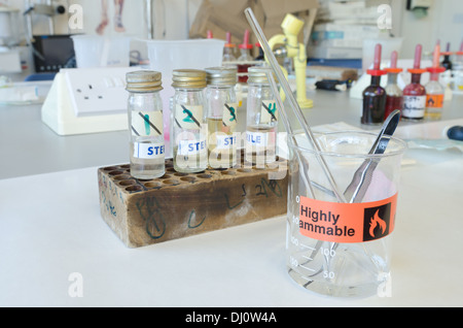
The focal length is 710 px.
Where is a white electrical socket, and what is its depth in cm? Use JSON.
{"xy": [87, 101], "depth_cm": 89.4}
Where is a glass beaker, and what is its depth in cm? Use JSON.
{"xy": [335, 225], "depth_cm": 44.8}
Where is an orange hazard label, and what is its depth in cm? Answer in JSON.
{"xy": [347, 220], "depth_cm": 44.7}
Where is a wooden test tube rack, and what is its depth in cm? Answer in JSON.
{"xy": [188, 200], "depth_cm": 53.3}
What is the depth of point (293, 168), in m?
0.469
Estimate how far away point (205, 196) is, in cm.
53.9
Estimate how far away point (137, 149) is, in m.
0.536
